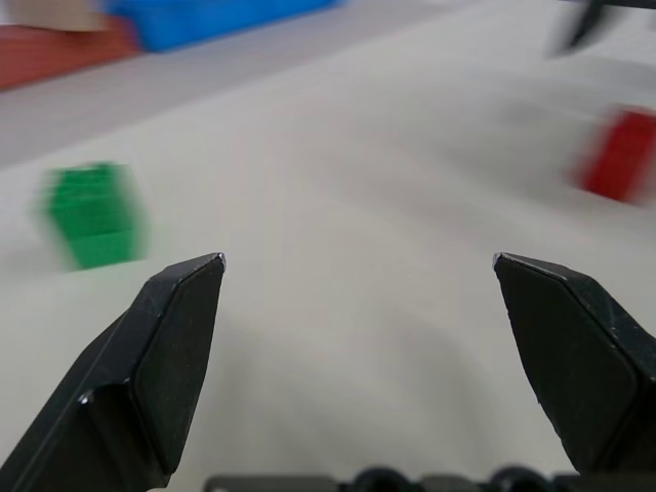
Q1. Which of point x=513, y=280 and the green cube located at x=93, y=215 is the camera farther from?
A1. The green cube located at x=93, y=215, it's more distant.

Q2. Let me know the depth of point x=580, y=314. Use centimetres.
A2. It's about 7.0 centimetres away.

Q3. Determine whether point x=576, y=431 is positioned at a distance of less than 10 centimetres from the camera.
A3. Yes

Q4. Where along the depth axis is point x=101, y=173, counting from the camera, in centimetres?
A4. That's 18.8 centimetres.

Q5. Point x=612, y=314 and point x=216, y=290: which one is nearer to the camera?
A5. Closer: point x=612, y=314

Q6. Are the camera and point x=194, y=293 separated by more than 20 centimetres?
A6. No

